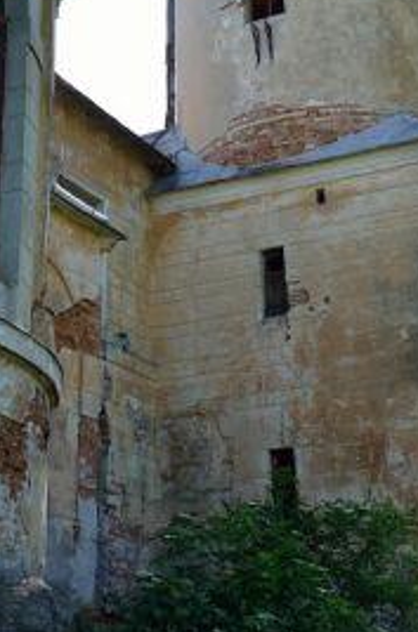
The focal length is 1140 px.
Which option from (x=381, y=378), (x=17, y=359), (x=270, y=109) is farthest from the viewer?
(x=270, y=109)

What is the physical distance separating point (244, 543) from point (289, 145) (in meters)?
8.44

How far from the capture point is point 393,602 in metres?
11.0

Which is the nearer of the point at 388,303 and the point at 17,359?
the point at 17,359

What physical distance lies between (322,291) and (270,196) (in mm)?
1731

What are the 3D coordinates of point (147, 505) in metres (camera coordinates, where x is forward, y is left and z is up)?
(15.16, 0.81, -2.44)

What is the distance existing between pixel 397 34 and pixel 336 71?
127 centimetres

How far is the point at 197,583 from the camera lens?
360 inches

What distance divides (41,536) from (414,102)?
11.3 meters

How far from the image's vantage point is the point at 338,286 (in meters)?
15.2

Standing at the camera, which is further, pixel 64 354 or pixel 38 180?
pixel 64 354

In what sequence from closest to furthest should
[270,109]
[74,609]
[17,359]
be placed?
[17,359] < [74,609] < [270,109]

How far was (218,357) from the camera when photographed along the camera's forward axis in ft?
52.0

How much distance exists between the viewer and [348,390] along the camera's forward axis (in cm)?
1472

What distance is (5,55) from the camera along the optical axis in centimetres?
817

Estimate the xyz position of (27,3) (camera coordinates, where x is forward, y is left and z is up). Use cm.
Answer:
(823, 135, 232)

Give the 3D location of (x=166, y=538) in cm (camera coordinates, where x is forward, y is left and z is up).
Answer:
(1016, 38, -191)

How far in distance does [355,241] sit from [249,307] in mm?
1748

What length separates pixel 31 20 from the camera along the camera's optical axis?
827 centimetres

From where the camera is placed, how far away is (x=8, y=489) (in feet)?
22.8

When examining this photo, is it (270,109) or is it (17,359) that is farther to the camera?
(270,109)

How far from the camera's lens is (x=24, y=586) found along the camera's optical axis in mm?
6787

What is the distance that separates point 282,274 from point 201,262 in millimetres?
1236
